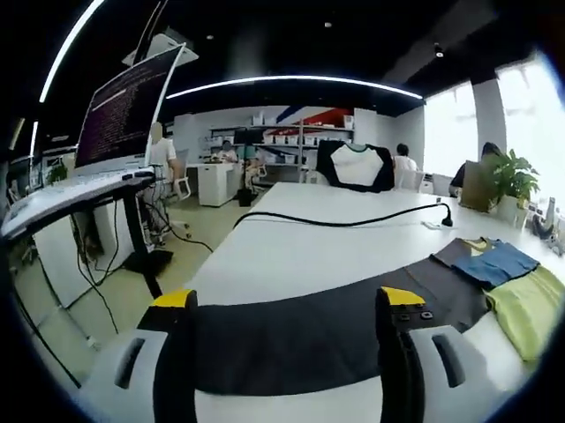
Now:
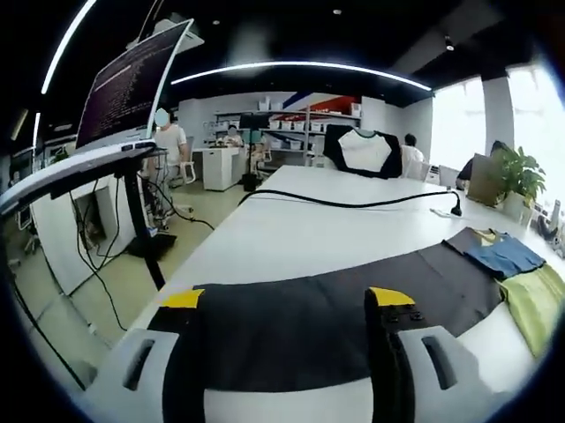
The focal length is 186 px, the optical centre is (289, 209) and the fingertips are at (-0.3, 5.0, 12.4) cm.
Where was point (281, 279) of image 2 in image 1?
[275, 300]
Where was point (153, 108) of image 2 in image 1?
[149, 137]
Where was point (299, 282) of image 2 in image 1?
[292, 301]
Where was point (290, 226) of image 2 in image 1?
[283, 249]
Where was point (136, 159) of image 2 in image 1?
[136, 186]
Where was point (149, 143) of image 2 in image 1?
[148, 172]
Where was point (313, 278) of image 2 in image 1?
[304, 297]
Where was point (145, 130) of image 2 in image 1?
[143, 159]
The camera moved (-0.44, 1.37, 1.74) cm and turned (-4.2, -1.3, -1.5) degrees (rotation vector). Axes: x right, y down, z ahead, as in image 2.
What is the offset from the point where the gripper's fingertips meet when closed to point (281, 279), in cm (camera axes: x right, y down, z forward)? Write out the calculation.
Same point in image 1: (275, 300)
Lens distortion: small
Without the rotation = (275, 300) rotated by (4.2, 1.3, 1.5) degrees = (277, 283)
Disparity in x = 277 - 281 = -4 px, too small to triangulate
Depth: about 15.2 cm
Right of the camera: about -0.6 cm
Down from the camera: about 6.1 cm
Offset = (right, down, depth) - fingertips = (-0.6, 6.1, 15.2) - (-0.3, 5.0, 12.4) = (-0.3, 1.1, 2.8) cm
Between the fingers? no
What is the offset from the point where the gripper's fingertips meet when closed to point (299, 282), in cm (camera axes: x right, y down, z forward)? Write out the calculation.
Same point in image 1: (292, 301)
Lens distortion: small
Without the rotation = (292, 301) rotated by (4.2, 1.3, 1.5) degrees = (294, 285)
Disparity in x = 294 - 299 = -5 px, too small to triangulate
Depth: about 14.8 cm
Right of the camera: about 0.9 cm
Down from the camera: about 6.2 cm
Offset = (right, down, depth) - fingertips = (0.9, 6.2, 14.8) - (-0.3, 5.0, 12.4) = (1.2, 1.2, 2.4) cm
Between the fingers? no
